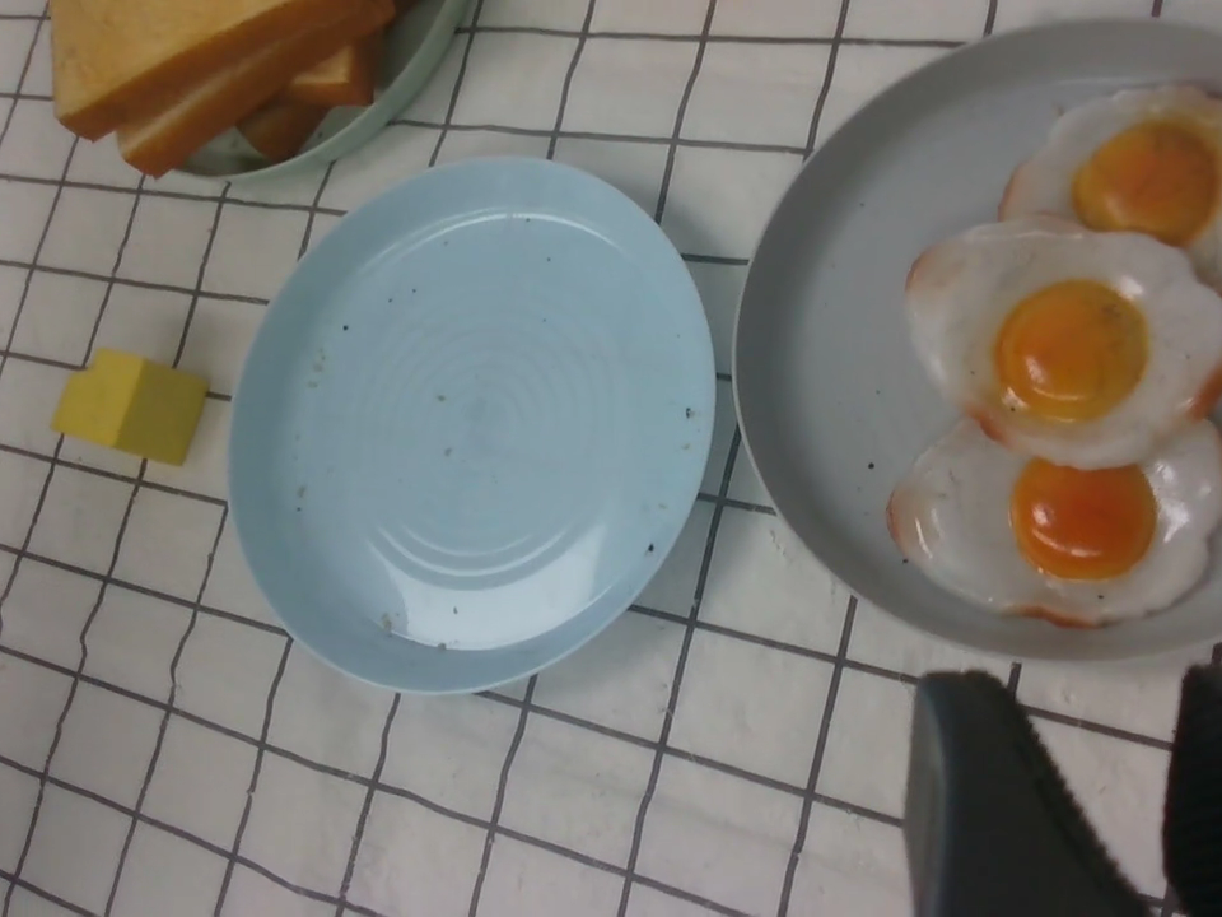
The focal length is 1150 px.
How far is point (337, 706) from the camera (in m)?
0.412
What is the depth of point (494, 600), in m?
0.397
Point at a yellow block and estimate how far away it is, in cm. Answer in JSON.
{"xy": [134, 403], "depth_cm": 43.8}
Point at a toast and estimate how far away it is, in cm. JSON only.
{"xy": [162, 135], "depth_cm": 43.0}
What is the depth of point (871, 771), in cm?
33.6
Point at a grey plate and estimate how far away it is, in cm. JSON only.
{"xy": [840, 409], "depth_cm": 36.3}
